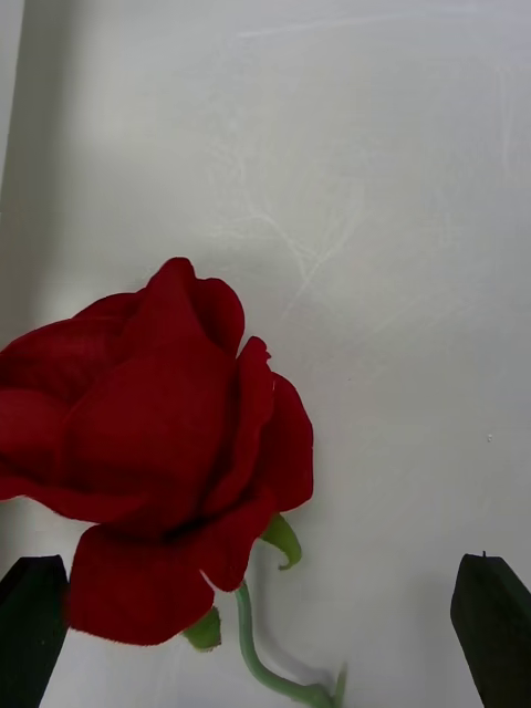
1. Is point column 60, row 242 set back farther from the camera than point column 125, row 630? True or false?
True.
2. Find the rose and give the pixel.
column 154, row 454
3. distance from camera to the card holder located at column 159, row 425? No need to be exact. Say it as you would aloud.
Card holder not visible.
